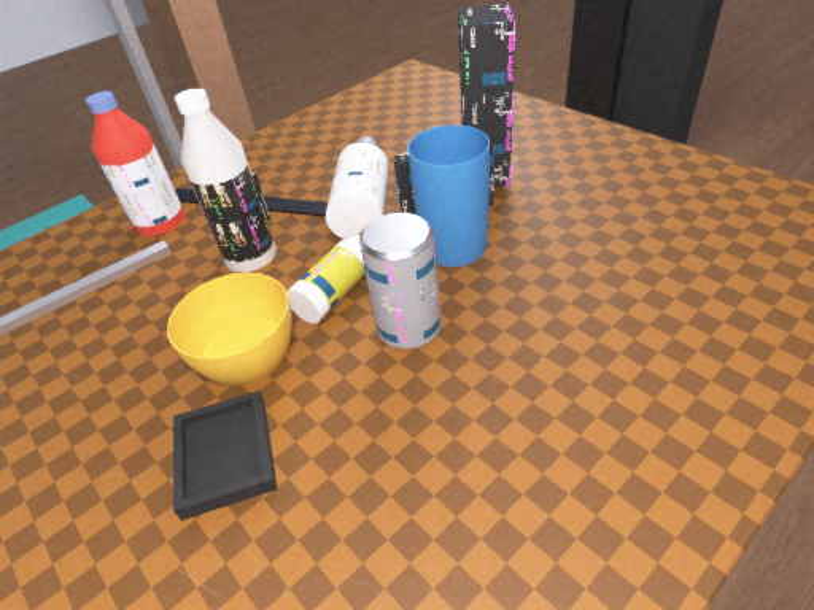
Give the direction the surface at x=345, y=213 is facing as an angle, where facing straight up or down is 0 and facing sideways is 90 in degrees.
90°
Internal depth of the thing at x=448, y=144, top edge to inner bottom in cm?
12.7 centimeters
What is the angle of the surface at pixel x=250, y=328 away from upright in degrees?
89°
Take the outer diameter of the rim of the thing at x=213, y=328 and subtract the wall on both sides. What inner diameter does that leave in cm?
11.1 centimeters
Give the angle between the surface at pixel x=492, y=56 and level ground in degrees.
90°
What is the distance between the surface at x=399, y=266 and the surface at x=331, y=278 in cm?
12.9 centimeters
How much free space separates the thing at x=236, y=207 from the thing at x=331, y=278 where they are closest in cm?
8.5 centimeters
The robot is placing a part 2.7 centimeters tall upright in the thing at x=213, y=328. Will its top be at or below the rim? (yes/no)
yes
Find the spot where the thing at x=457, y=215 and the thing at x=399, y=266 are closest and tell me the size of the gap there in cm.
6.4 centimeters
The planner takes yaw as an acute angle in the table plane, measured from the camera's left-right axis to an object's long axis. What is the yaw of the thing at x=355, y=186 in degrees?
88°
